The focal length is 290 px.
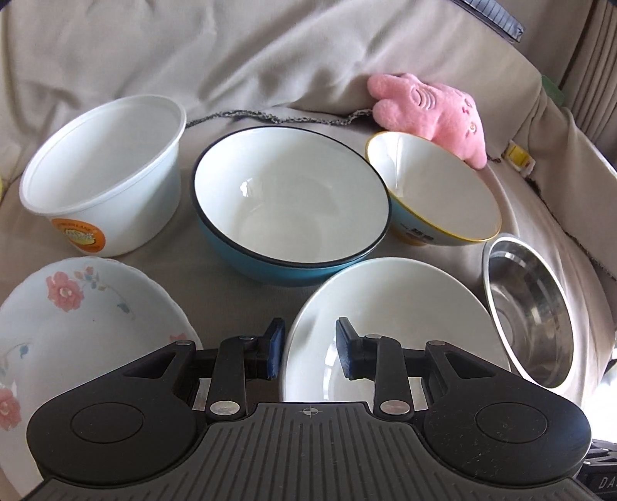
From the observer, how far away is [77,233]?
0.15 meters

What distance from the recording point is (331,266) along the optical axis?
156 mm

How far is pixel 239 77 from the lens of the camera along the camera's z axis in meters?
0.33

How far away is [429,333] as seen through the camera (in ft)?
0.59

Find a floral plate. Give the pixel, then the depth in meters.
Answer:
(77, 320), 0.154 meters

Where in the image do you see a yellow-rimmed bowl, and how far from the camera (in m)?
(436, 189), 0.300 m

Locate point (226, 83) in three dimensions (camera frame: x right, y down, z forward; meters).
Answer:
(-0.111, -0.228, 0.327)

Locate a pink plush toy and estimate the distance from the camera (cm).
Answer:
(432, 112), 38.0 cm

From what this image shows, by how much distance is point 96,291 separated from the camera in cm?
16.0

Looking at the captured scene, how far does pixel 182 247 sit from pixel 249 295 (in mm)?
68

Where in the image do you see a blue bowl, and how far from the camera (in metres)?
(289, 200), 0.252 metres

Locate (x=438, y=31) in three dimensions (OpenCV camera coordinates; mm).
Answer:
(226, -389, 353)

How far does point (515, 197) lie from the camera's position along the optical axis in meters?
0.45

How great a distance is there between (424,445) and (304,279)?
12.1 cm

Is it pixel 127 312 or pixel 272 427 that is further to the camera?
pixel 127 312

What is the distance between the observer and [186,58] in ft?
0.93

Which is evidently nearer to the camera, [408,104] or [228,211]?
[228,211]

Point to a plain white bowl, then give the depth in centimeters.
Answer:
(386, 308), 18.1 centimeters

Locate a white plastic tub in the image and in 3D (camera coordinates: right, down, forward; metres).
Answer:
[104, 162], at (-0.198, -0.089, 0.217)

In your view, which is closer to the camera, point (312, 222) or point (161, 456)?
point (161, 456)

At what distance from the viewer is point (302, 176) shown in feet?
0.79

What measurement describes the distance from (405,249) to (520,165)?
58.0 cm

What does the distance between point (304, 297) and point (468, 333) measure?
0.406ft
